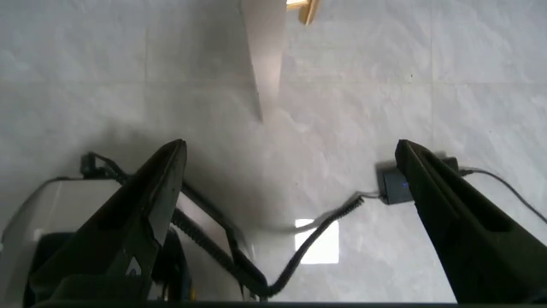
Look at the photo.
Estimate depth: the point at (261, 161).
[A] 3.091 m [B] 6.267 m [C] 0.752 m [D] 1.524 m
[C]

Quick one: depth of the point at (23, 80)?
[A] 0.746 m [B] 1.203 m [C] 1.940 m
[A]

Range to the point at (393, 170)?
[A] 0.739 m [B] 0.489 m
[A]

